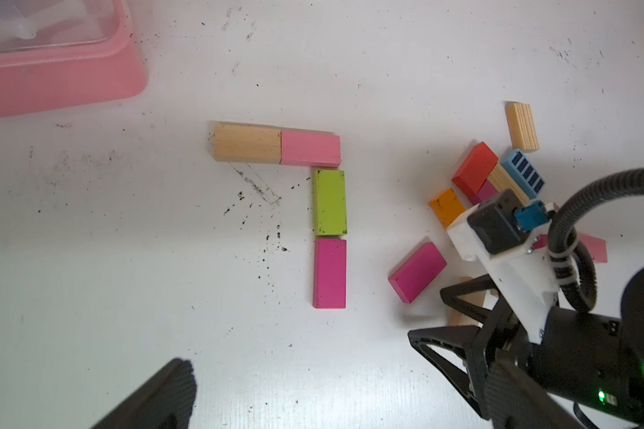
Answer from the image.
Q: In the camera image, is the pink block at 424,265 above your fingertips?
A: yes
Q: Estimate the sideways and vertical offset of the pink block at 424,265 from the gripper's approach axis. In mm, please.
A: right: 85 mm, then down: 110 mm
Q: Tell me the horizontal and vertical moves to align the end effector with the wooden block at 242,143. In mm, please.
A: left: 93 mm, then up: 8 mm
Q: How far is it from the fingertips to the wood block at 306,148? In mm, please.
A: 228 mm
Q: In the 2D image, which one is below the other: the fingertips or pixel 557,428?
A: pixel 557,428
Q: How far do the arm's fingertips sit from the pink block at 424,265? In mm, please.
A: 238 mm
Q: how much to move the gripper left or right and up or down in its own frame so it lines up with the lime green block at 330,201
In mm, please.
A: left: 12 mm, then down: 43 mm
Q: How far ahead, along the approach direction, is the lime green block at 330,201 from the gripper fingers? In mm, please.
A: 201 mm
